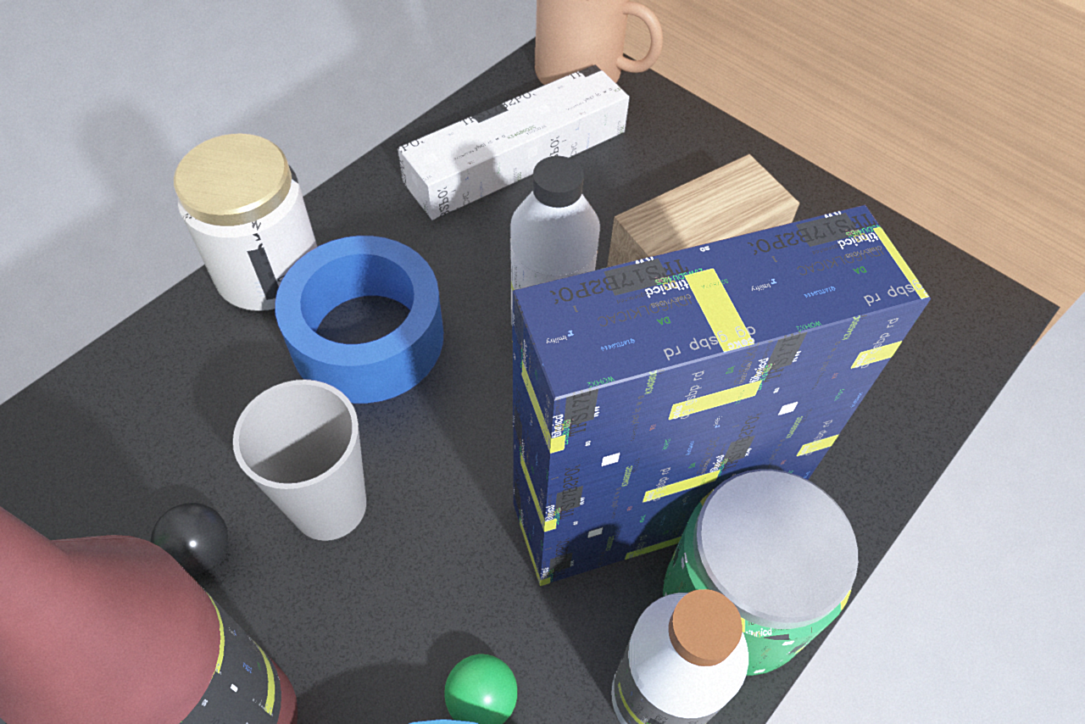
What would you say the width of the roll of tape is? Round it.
4 inches
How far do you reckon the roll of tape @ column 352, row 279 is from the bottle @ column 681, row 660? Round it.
14 inches
